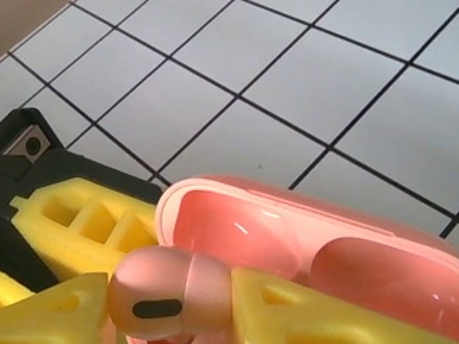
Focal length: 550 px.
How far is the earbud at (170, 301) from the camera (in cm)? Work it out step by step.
Actual size ~ 1.3 cm
Edge pixels: (170, 248), (170, 339)
Apparent size = 339 - 248 = 91 px
Depth = focal length * actual size / apparent size = 550 * 1.3 / 91 = 7.9 cm
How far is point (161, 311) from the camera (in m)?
0.083
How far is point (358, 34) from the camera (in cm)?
48.2
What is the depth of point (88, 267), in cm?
12.6
